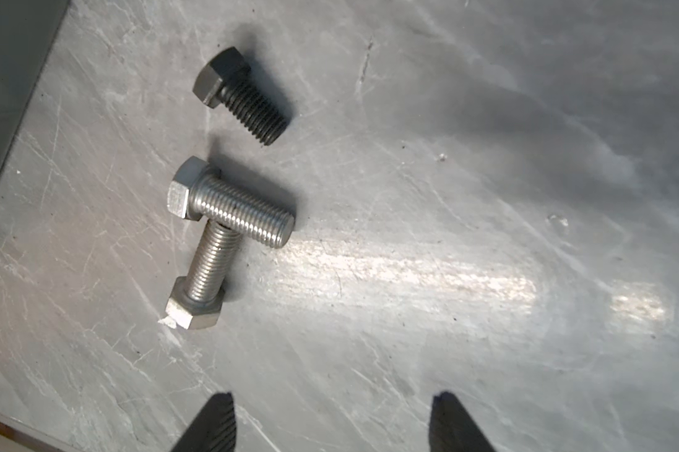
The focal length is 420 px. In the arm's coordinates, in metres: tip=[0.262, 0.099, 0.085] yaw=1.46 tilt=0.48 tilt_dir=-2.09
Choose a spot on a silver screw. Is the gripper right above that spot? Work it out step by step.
Silver screw: at (203, 195)
Where the gripper would land: (412, 267)
Gap right in the image ~ -0.082 m
Gap up in the image ~ 0.022 m
Image right, in the arm's axes = (cos(yaw), sin(yaw)) = (cos(1.46), sin(1.46)) = (0.111, 0.994)
Image up, in the arm's axes = (-sin(yaw), cos(yaw)) = (-0.994, 0.111)
Move = gap right * image right + gap up * image up = -0.082 * (0.111, 0.994) + 0.022 * (-0.994, 0.111) = (-0.031, -0.079) m
New position = tip + move = (0.262, 0.099) + (-0.031, -0.079) = (0.231, 0.020) m
Length of the move = sqrt((-0.031)**2 + (-0.079)**2) = 0.085 m
Lined up (within 0.02 m)? 0.085 >= 0.02, so no
